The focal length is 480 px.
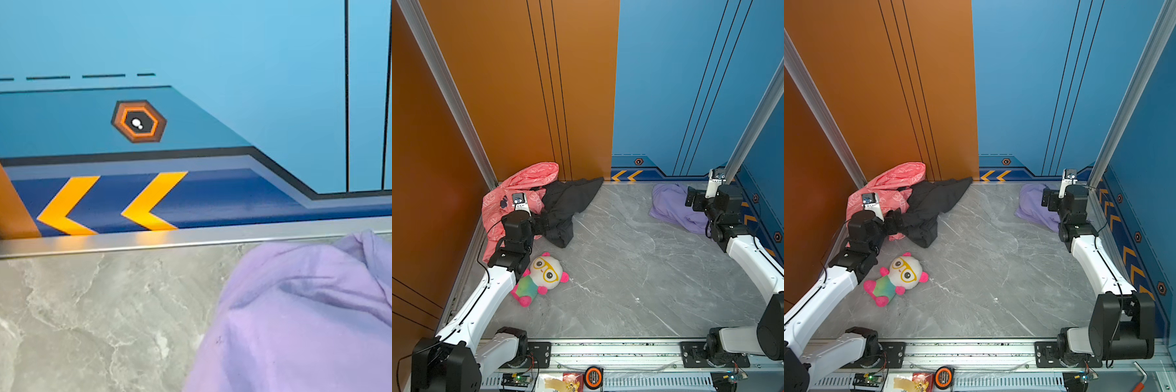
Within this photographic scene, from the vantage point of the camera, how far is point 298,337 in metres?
0.328

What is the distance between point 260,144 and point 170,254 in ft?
0.432

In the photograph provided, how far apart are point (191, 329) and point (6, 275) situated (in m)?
0.191

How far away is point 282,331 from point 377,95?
0.700 feet

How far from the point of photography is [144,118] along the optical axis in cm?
47.2

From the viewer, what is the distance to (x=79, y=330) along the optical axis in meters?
0.469

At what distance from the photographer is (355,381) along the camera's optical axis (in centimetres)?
30.0

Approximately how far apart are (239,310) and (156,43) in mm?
212

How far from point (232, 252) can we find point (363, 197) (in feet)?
0.474

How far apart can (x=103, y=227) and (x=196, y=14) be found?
257mm

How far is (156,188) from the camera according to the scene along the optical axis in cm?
52.5

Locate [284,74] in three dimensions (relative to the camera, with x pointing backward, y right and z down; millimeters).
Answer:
(-416, 76, -98)

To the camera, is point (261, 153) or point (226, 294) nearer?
point (226, 294)

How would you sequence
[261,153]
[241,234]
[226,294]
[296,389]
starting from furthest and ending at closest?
[241,234], [261,153], [226,294], [296,389]

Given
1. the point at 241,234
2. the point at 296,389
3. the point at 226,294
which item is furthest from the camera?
the point at 241,234

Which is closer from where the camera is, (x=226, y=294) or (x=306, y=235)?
(x=226, y=294)

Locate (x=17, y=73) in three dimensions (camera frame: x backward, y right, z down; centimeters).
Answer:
(-46.4, -13.4, -9.4)

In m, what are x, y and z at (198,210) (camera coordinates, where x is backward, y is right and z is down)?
(-0.536, 0.007, 0.014)

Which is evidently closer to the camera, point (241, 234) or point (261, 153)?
point (261, 153)

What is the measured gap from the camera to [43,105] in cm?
48.1

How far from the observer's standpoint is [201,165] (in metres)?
0.496

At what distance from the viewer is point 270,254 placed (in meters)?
0.435

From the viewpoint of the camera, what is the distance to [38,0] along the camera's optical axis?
1.374 ft
